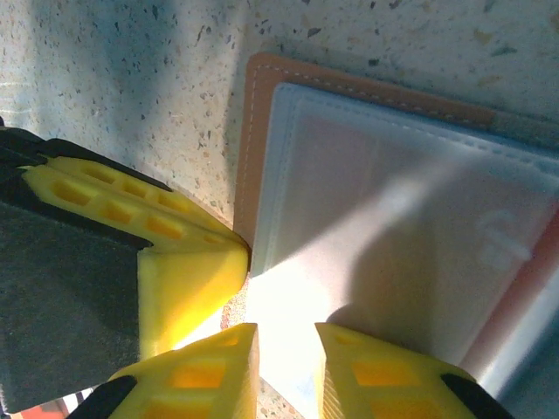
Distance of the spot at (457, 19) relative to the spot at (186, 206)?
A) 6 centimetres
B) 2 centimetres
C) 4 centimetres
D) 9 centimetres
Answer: D
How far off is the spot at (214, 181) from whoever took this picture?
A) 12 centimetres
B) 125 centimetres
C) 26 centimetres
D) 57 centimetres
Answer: A
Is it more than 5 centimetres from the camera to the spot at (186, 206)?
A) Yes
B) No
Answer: A
